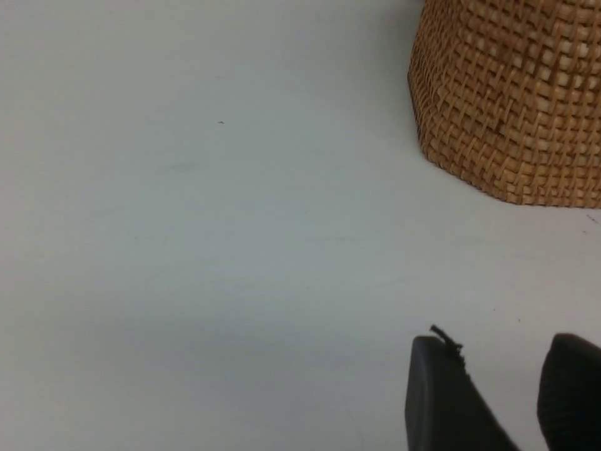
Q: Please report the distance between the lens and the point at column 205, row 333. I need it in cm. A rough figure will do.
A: 24
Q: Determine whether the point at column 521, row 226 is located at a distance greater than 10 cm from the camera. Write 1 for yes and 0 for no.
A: 1
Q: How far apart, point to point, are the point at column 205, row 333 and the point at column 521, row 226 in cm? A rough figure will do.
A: 18
